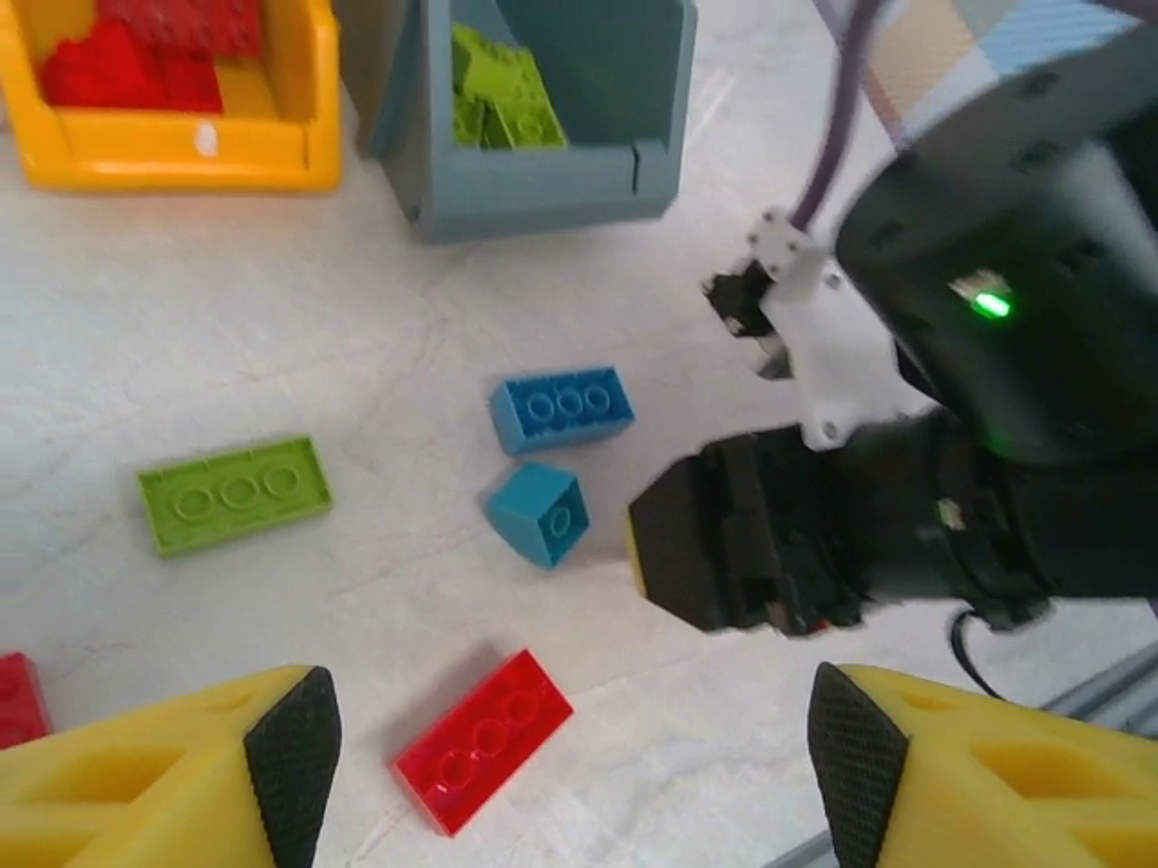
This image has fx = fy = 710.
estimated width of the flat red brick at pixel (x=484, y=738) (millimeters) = 33
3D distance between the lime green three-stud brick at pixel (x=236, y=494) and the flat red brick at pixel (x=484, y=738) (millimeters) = 131
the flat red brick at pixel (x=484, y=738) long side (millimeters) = 65
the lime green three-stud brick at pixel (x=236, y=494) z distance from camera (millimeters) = 270
